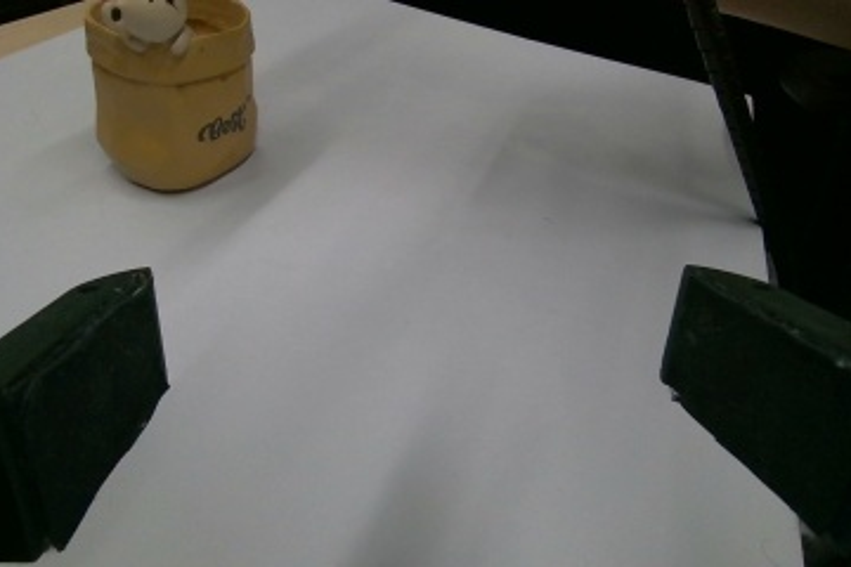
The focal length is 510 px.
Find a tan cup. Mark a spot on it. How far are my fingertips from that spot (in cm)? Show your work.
Where the fingertips would meet: at (424, 312), depth ≈ 11.2 cm
Tan cup: at (173, 100), depth ≈ 23.4 cm
Ahead = object depth − fingertip depth = 23.4 − 11.2 = 12.2 cm
Right of the fingertips ≈ -10.3 cm
Down from the fingertips ≈ -9.0 cm
Straight-line distance = √(ahead² + right² + down²) = √(12.2² + (-10.3)² + (-9.0)²) = 18.3 cm
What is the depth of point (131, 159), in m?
0.25
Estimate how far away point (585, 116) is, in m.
0.39
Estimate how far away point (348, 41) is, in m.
0.44
